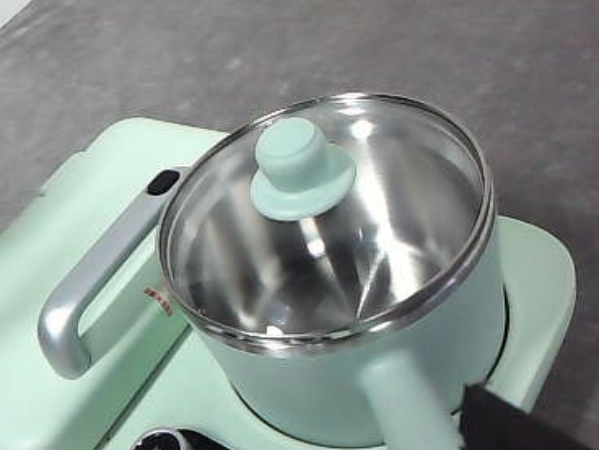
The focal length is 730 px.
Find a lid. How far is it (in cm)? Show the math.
Position in the image: (337, 214)
Endpoints: (160, 259), (491, 182)
Apparent size = sqrt((491 - 160)^2 + (259 - 182)^2) = 340 px
True size: about 15.6 cm
Depth = focal length * true size / apparent size = 730 * 15.6 / 340 = 33.5 cm
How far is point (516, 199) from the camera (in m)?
0.498
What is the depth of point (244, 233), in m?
0.365
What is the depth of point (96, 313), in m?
0.409
